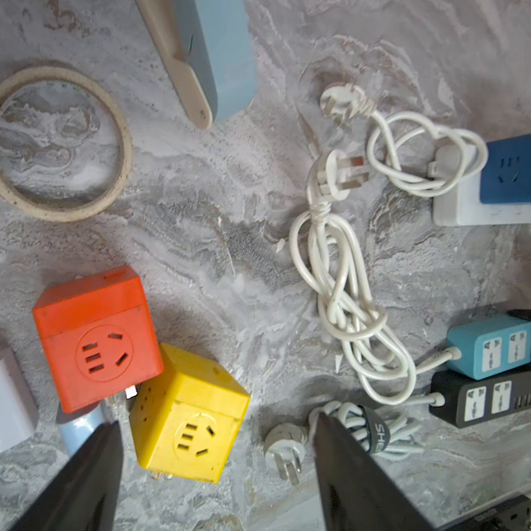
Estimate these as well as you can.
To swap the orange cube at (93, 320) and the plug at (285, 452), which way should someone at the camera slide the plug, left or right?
Left
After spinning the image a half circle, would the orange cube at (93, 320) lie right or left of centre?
Right
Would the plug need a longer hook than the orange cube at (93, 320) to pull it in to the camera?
Yes
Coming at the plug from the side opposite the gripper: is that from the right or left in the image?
Right
